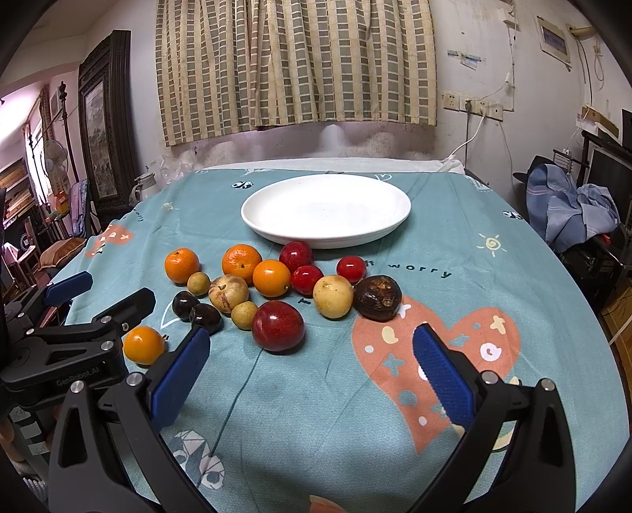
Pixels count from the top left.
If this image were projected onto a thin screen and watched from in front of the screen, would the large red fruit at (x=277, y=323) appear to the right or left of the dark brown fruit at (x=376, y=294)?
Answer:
left
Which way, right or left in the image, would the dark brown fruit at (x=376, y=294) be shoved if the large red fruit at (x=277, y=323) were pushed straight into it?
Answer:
right
